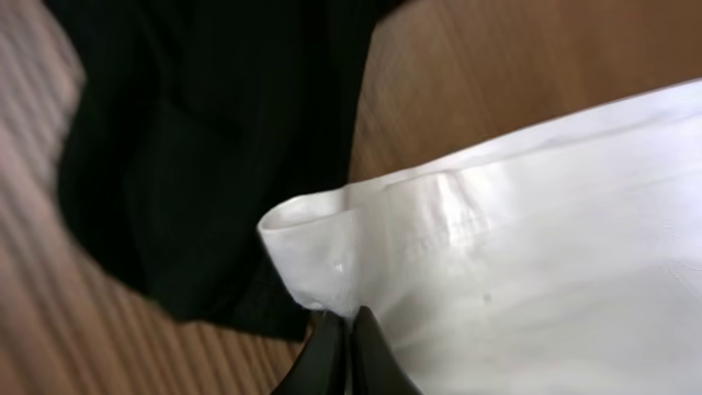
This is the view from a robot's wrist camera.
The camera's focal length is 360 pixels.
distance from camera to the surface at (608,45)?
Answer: 14.2 cm
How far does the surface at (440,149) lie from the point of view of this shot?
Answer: 13.9 cm
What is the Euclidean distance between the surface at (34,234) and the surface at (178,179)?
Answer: 7.0 cm
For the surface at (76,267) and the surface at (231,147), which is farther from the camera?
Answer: The surface at (76,267)
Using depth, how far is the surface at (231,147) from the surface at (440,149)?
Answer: 7.8 cm
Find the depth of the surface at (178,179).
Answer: 10.6 cm
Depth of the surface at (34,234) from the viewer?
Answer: 12.9 cm
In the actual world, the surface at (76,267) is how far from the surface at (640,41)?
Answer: 23.7 cm
